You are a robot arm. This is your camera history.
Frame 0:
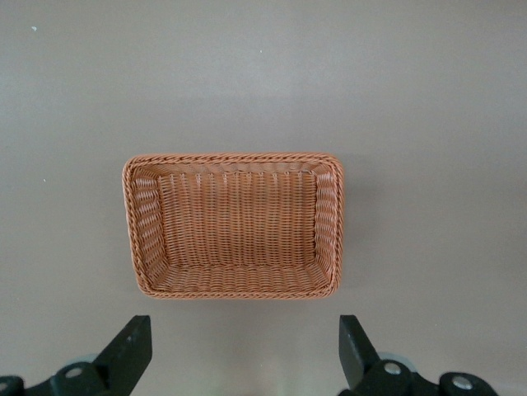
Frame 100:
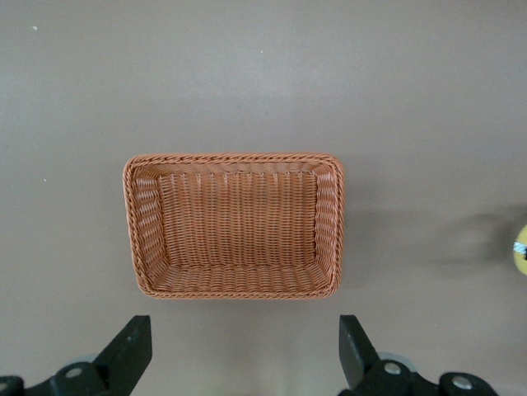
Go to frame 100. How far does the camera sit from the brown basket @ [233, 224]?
56.3 cm
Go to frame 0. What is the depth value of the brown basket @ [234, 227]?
56.3 cm
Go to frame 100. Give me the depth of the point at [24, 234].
57.1 cm
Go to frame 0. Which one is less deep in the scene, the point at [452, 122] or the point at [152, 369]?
The point at [452, 122]
